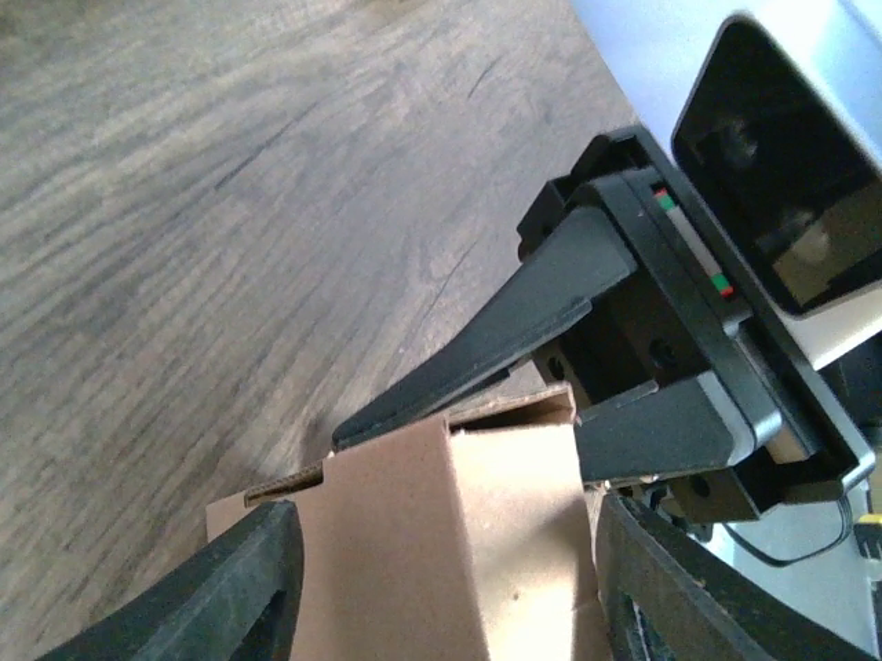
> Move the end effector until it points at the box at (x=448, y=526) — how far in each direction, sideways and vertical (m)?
left by 0.000 m / up by 0.010 m
